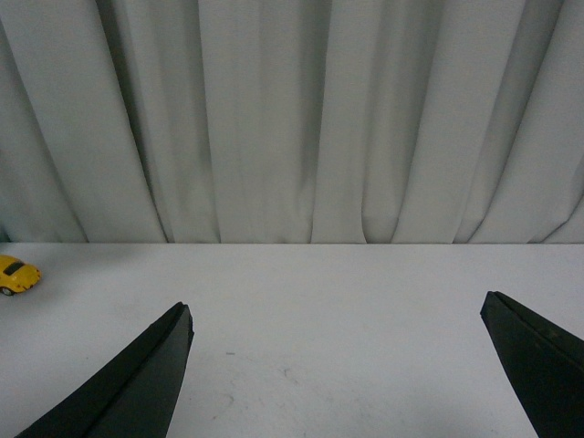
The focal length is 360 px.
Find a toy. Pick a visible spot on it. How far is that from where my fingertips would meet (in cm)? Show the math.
Where the fingertips would meet: pixel (320, 305), depth ≈ 10.0 cm
Toy: pixel (17, 274), depth ≈ 48.2 cm
Ahead = object depth − fingertip depth = 48.2 − 10.0 = 38.2 cm
Right of the fingertips ≈ -37.5 cm
Down from the fingertips ≈ 4.6 cm
Total distance = √(ahead² + right² + down²) = √(38.2² + (-37.5)² + 4.6²) = 53.7 cm
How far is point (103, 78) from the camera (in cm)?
42.8
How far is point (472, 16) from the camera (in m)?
0.367
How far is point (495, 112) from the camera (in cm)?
44.0
